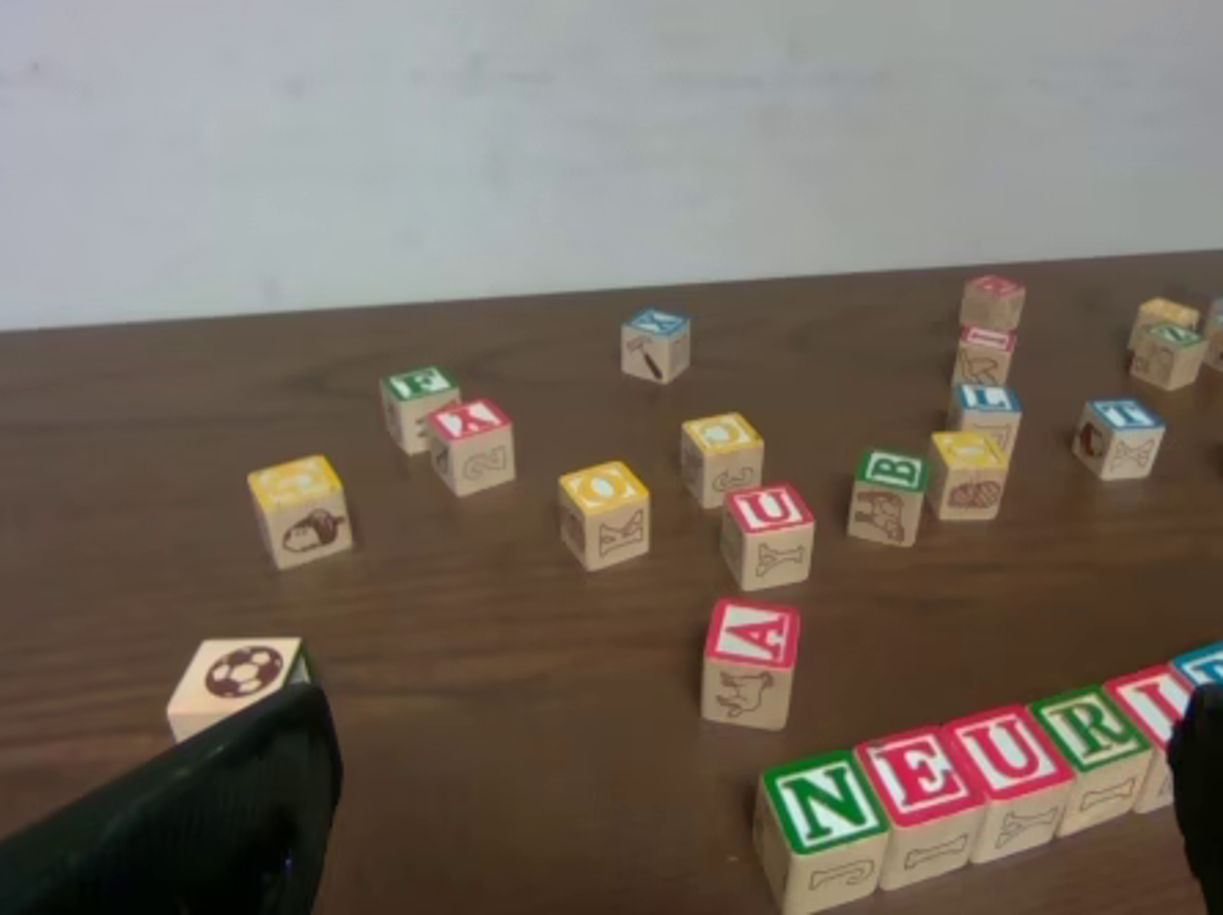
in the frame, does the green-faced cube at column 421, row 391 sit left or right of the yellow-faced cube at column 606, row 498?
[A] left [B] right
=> [A]
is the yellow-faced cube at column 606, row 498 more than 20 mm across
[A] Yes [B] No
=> [A]
